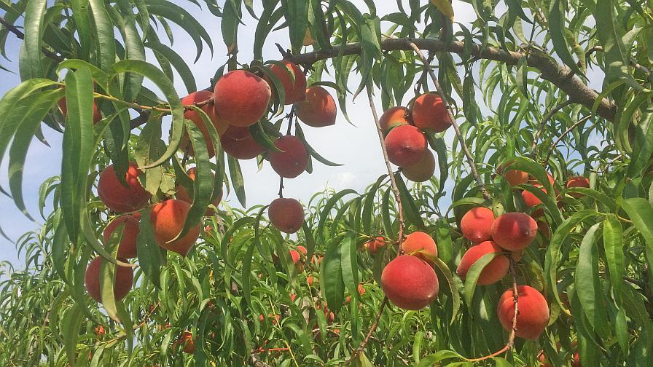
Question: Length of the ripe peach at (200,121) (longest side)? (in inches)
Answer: Approximately 3.1 inches

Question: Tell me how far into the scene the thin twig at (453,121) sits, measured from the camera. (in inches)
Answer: Approximately 38.1 inches

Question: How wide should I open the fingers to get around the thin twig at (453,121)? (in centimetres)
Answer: Approximately 0.5 centimetres

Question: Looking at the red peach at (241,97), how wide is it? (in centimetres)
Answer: Approximately 6.7 centimetres

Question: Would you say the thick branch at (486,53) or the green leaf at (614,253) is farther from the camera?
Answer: The thick branch

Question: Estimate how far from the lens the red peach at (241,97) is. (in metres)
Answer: Approximately 0.851 metres

